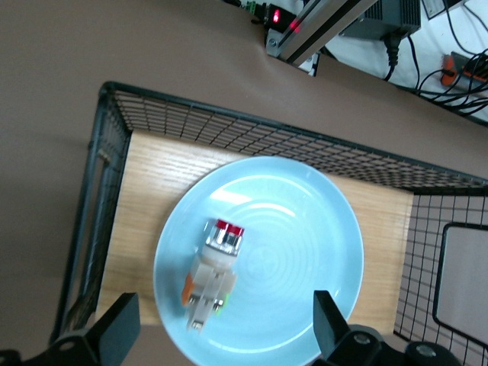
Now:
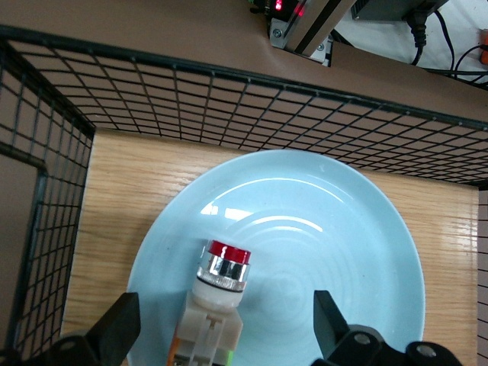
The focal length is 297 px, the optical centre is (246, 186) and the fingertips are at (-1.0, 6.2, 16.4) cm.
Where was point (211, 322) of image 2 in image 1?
[216, 274]
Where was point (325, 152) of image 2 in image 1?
[303, 160]
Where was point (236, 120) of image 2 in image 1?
[244, 137]
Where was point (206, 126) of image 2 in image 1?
[219, 136]
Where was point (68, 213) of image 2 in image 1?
[112, 192]
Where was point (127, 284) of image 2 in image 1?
[156, 246]
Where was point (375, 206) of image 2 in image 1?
[336, 202]
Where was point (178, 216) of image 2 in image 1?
[192, 200]
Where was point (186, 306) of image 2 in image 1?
[199, 263]
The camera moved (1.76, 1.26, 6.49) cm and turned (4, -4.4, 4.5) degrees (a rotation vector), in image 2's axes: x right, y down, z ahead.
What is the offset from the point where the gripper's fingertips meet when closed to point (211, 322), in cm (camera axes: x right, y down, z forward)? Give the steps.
Same point in image 1: (216, 274)
Lens distortion: small
Without the rotation = (216, 274) rotated by (-4, 4.4, -4.5) degrees = (246, 298)
Shift in x = 246 - 211 = 35 px
Pixels from centre = 246 - 246 = 0 px
Depth = (focal length × move right - pixels from centre × move ahead) / shift = (297 × 1.76 - 0 × 6.49) / 35 = (522.72 - 0) / 35 = 522.72 / 35 = 14.9 cm
Right of the camera = (x - centre x) × depth / focal length = (211 - 246) × 14.9 / 297 = -1.8 cm
Down from the camera = (y - centre y) × depth / focal length = (322 - 186) × 14.9 / 297 = 6.8 cm
Offset = (right, down, depth) - fingertips = (-1.8, 6.8, 14.9) - (-1.0, 6.2, 16.4) = (-0.8, 0.6, -1.5) cm
Is that point where the fingertips would close? yes
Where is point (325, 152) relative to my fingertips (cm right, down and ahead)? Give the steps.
Same point in image 1: (303, 160)
Lens distortion: small
Without the rotation = (303, 160) rotated by (-4, 4.4, -4.5) degrees = (325, 175)
Shift in y = 175 - 152 = 23 px
Pixels from centre = 175 - 186 = -11 px
Depth = (focal length × move down - pixels from centre × move ahead) / shift = (297 × 1.26 - (-11) × 6.49) / 23 = (374.22 - (-71.39)) / 23 = 445.61 / 23 = 19.4 cm
Right of the camera = (x - centre x) × depth / focal length = (325 - 246) × 19.4 / 297 = 5.2 cm
Down from the camera = (y - centre y) × depth / focal length = (152 - 186) × 19.4 / 297 = -2.2 cm
Offset = (right, down, depth) - fingertips = (5.2, -2.2, 19.4) - (-1.0, 6.2, 16.4) = (6.2, -8.4, 3.0) cm
Is that point where the fingertips would close? no
